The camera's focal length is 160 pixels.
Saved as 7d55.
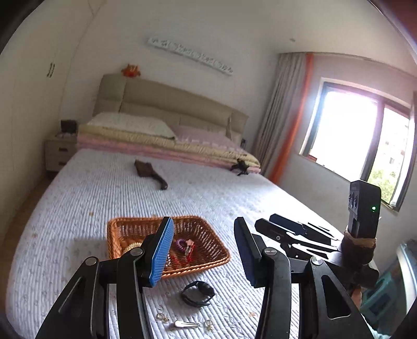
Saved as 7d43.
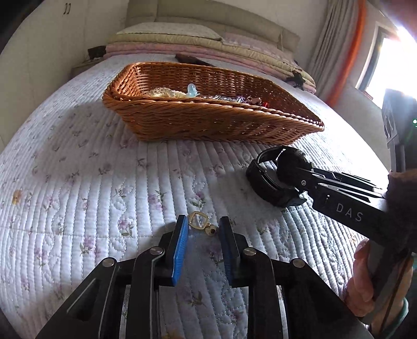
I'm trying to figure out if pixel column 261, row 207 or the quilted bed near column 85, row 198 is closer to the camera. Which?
Should be the quilted bed near column 85, row 198.
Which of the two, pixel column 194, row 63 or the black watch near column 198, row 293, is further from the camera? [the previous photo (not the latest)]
I'd go with pixel column 194, row 63.
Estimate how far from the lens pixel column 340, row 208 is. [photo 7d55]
It's roughly 132.6 centimetres from the lens.
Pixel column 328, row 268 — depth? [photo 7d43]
10.9 centimetres.
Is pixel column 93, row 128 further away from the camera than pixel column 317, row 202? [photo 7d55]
No
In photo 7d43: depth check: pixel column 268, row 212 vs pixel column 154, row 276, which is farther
Probably pixel column 268, row 212.
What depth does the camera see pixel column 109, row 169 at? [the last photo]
13.5 centimetres, roughly.
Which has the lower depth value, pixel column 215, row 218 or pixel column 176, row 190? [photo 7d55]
That would be pixel column 215, row 218.
